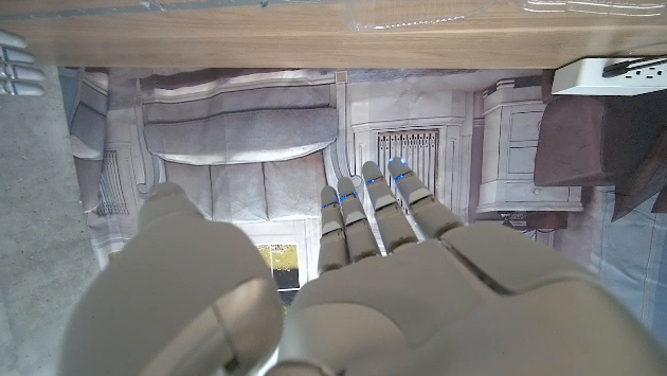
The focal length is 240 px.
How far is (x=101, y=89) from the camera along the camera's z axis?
2.195 feet

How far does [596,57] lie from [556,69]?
0.219ft

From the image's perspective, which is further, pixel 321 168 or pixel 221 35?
pixel 321 168

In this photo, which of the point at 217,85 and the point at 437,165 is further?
the point at 217,85

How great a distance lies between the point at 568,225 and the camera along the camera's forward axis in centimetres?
52.7

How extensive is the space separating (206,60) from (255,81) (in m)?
0.111

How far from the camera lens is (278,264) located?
0.650 m

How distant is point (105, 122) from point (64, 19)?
38.9 cm

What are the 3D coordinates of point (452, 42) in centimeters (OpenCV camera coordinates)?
(19.6, -21.9, 39.7)

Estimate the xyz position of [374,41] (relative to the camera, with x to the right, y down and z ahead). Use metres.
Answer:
(0.068, -0.226, 0.406)

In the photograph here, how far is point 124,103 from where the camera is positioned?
26.41 inches

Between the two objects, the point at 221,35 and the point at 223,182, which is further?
the point at 223,182

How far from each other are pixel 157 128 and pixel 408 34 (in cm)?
68.9

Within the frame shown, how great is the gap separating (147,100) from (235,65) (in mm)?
299

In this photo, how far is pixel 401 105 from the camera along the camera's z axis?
0.553m

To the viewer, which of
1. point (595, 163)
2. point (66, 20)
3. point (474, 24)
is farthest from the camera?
point (595, 163)

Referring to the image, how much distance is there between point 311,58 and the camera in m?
0.504

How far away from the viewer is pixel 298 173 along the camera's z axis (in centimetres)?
61.9

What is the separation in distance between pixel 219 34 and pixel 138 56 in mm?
291

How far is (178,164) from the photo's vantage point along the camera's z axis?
2.302 ft

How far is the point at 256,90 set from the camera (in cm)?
60.3

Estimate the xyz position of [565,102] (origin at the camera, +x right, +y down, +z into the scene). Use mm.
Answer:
(482, -163, 501)

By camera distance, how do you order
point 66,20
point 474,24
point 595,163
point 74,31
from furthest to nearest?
1. point 595,163
2. point 74,31
3. point 66,20
4. point 474,24
